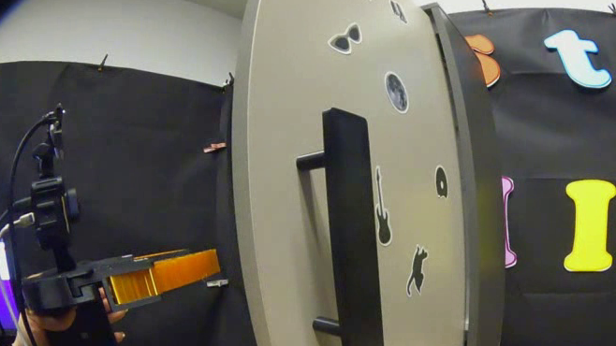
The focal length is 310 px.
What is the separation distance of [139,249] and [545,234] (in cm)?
70.5

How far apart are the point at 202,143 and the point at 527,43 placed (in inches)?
25.80

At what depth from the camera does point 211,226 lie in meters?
0.633

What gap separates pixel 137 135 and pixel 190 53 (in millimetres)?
577

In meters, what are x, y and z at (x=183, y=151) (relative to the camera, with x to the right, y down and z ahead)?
(-0.283, -0.064, 0.650)

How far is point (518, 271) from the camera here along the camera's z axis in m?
0.273

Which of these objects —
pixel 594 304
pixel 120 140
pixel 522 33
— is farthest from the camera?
pixel 120 140

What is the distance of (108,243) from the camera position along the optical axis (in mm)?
530

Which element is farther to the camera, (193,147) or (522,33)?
(193,147)

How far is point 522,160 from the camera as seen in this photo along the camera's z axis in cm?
28.6

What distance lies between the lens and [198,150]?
66.4 cm

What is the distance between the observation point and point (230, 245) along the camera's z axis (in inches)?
24.38

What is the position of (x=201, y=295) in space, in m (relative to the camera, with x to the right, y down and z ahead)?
(-0.244, 0.287, 0.581)

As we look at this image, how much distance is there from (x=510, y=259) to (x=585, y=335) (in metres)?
0.165

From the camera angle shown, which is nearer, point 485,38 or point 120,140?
point 485,38

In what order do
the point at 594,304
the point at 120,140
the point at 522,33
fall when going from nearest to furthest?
the point at 594,304, the point at 522,33, the point at 120,140

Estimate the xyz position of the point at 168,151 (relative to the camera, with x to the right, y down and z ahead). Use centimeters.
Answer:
(-31.7, -6.8, 63.5)

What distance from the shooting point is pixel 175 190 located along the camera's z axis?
2.039 ft

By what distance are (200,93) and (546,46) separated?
2.304 ft

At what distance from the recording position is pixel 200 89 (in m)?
0.703

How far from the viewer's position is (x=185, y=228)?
1.994 feet

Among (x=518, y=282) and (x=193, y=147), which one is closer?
(x=518, y=282)

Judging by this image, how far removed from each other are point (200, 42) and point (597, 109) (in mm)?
1223
